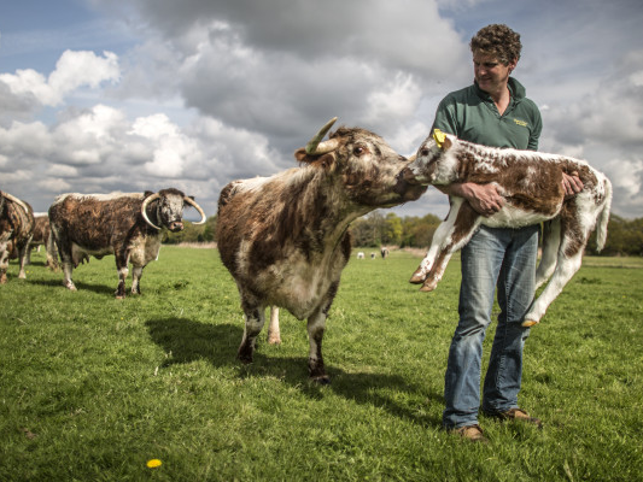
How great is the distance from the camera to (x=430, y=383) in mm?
5037

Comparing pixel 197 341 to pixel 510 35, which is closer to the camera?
pixel 510 35

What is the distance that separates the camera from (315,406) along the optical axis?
4149 mm

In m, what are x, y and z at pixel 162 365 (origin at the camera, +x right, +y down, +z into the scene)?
(-1.99, 1.56, 5.22)

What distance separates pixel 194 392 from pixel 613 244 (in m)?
77.8

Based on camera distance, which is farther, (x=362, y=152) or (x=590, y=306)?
(x=590, y=306)

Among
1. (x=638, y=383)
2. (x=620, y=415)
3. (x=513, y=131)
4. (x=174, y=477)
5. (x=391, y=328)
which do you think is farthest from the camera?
(x=391, y=328)

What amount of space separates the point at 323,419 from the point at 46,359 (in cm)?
373

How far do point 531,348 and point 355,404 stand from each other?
4139 millimetres

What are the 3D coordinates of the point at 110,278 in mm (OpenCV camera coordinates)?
(-7251, 1306, 14376)

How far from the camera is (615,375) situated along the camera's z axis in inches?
229

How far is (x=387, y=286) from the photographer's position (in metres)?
15.1

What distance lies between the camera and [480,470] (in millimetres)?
3063

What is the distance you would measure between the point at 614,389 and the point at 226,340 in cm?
536

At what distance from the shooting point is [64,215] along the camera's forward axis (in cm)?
1161

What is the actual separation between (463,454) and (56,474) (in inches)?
116

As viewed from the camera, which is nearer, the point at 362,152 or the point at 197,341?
the point at 362,152

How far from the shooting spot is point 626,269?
1216 inches

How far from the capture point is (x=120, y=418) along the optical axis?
12.3 feet

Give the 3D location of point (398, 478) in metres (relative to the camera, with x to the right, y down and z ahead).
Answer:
(0.56, 1.73, 3.03)

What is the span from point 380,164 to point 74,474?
10.9 feet

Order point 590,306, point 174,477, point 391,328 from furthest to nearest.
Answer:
1. point 590,306
2. point 391,328
3. point 174,477

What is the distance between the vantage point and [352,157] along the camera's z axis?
3807 millimetres
